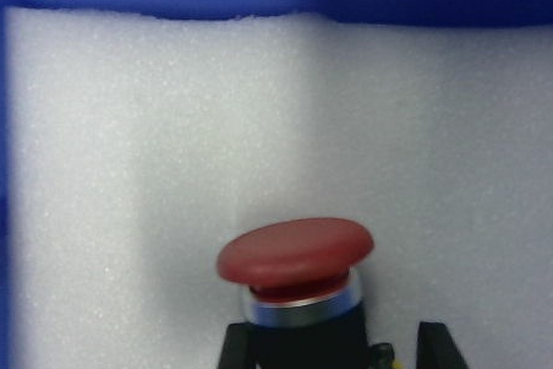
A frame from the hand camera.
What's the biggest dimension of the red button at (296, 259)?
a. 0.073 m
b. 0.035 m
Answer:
b
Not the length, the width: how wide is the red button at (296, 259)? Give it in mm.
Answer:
18 mm
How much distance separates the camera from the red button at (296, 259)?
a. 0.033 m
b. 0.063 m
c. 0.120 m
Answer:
c
